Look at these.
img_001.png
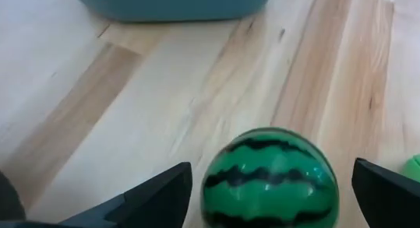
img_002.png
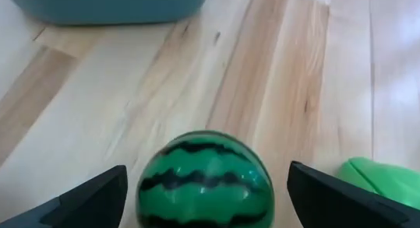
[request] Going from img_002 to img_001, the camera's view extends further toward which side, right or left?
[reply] left
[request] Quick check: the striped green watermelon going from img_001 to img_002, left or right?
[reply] left
